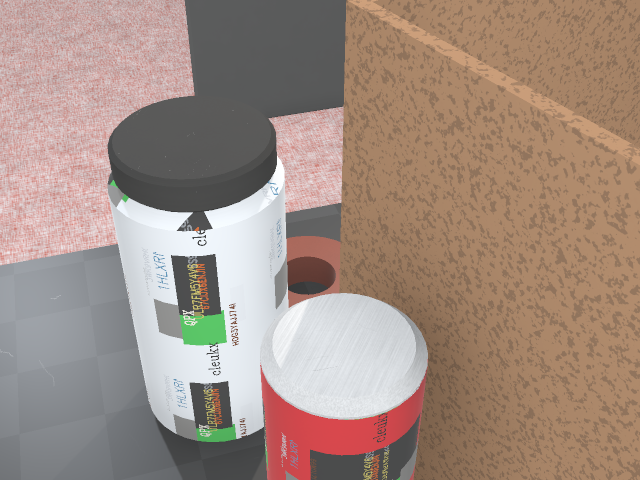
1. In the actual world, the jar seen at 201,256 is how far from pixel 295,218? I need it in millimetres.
I'd say 217 mm.
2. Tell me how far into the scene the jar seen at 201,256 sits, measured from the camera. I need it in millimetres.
It's 312 mm away.
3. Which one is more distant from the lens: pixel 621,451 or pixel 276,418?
Pixel 276,418 is deeper.
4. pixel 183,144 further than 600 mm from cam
Nope
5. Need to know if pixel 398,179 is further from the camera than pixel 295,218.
Nope
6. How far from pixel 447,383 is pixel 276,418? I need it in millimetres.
64 mm
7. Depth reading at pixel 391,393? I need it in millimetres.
Its depth is about 242 mm.
